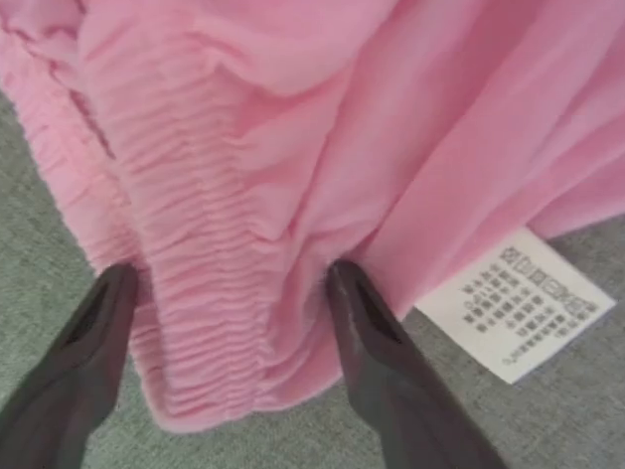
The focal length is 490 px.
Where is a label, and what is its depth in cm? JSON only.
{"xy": [516, 306], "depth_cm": 10.6}
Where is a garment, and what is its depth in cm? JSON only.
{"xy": [370, 61], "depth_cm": 9.2}
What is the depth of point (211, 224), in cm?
9.4
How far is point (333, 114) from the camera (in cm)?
9.4
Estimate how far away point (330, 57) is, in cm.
9.0
